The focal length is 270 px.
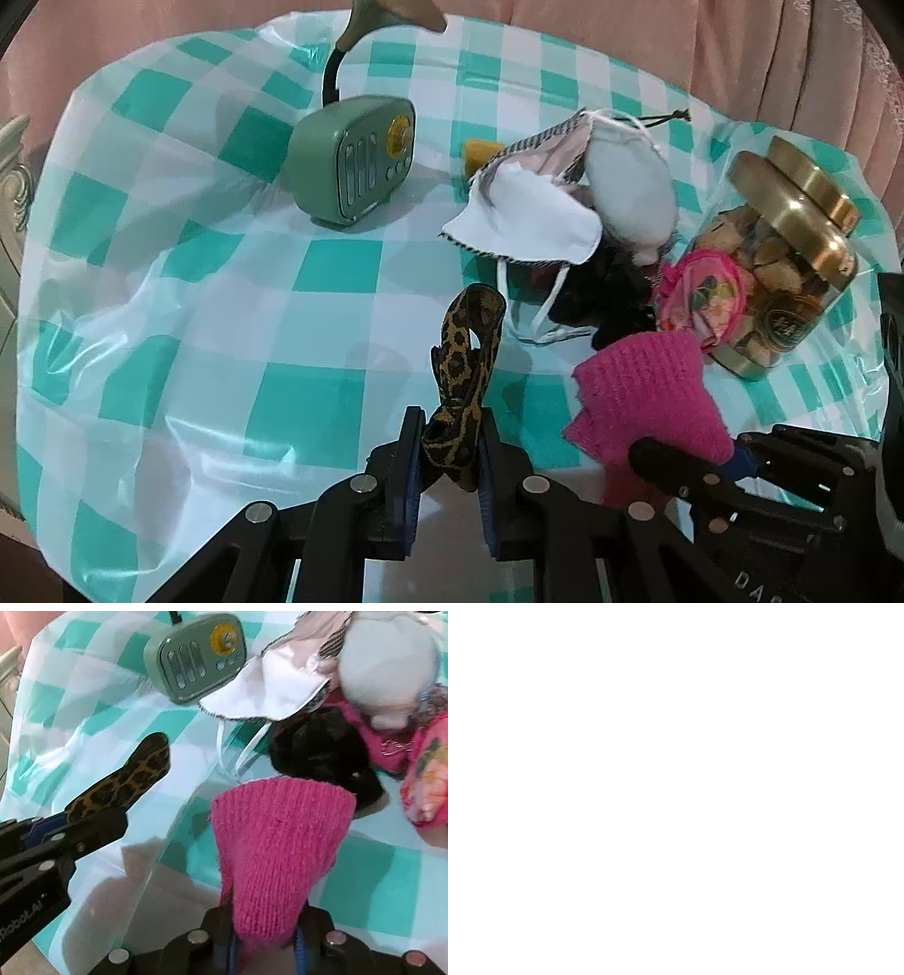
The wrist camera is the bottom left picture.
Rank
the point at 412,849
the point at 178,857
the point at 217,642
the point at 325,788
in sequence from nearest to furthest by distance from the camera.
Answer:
the point at 325,788
the point at 412,849
the point at 178,857
the point at 217,642

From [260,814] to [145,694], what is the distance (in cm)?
30.3

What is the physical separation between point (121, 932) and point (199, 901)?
0.06 metres

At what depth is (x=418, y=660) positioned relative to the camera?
133 millimetres

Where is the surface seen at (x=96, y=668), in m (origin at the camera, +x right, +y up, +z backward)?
(-0.182, 0.173, -0.311)

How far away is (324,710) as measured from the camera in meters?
0.16

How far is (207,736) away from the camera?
0.810 feet

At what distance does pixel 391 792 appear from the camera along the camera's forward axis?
0.517 ft

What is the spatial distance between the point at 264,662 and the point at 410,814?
0.531 ft

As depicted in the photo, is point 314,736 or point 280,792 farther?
point 314,736

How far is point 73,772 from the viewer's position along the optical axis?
0.26 metres

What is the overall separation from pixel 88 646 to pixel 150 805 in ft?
0.91

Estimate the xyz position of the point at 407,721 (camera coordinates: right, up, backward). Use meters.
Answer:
(0.124, 0.054, -0.148)

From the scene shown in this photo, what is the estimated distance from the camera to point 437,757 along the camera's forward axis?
9.9 centimetres

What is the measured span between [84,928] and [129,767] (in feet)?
0.39

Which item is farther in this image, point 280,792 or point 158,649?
point 158,649

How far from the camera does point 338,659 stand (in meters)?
0.18

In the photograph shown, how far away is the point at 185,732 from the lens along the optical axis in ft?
0.86

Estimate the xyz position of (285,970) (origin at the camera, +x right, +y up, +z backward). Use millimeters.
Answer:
(28, -90, -110)

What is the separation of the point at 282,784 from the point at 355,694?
0.11 m

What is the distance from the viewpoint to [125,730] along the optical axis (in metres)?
0.30

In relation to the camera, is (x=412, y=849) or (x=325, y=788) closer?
(x=325, y=788)

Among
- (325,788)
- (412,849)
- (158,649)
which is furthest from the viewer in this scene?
(158,649)
